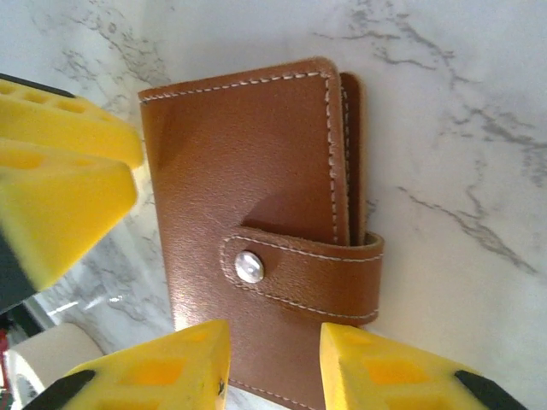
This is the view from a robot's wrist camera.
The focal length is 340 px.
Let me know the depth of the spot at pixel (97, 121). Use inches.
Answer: 5.0
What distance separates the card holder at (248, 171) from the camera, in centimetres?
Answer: 9.0
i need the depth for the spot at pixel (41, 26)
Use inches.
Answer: 6.8
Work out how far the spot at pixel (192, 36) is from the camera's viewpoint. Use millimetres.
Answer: 114
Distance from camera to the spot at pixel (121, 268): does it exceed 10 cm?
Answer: yes
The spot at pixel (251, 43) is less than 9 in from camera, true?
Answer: yes
